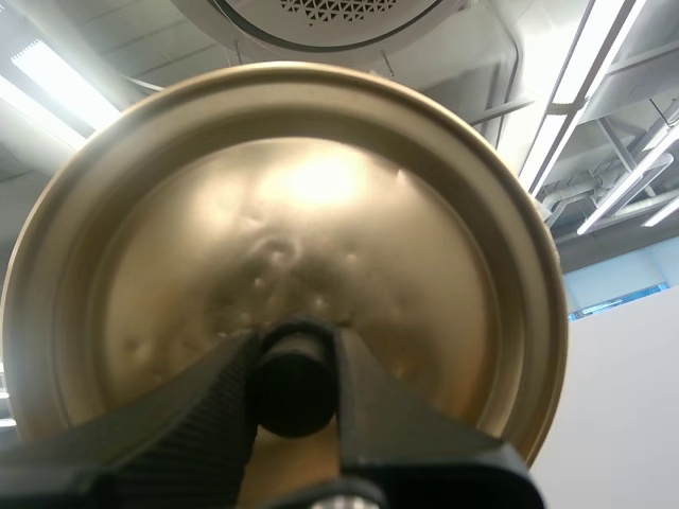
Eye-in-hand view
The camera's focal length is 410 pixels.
The depth offset of the spot at <516, 35> relative to the spot at <624, 381> is 109 centimetres.
Straight-line distance, the spot at <608, 152> to the spot at <69, 30>: 332 centimetres.
Checking the spot at <605, 260> against the spot at <638, 388>, the farther from the camera turns out to be the spot at <605, 260>.
Along the depth axis, the spot at <644, 232> lies beyond the spot at <69, 30> by 264 centimetres.
The camera sees the spot at <608, 152> at a depth of 304 centimetres.
The vector from the spot at <644, 232> to the spot at <516, 35> has a length of 339 centimetres.
